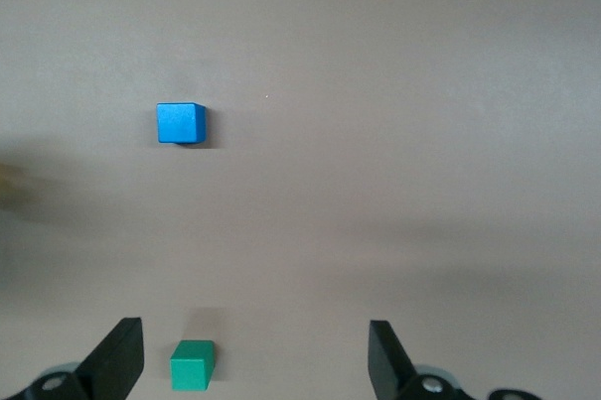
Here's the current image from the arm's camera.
[request] does the blue block at <180, 119> fall within 30 in of gripper tips
Yes or no?
[reply] yes
[request] How far must the end effector move forward until its tips are level with the green cube, in inches? Leave out the unit.
[reply] 14
[request] Estimate how far the green cube sits to the left or right of the gripper tips. Report lengths in inches.
[reply] left 4
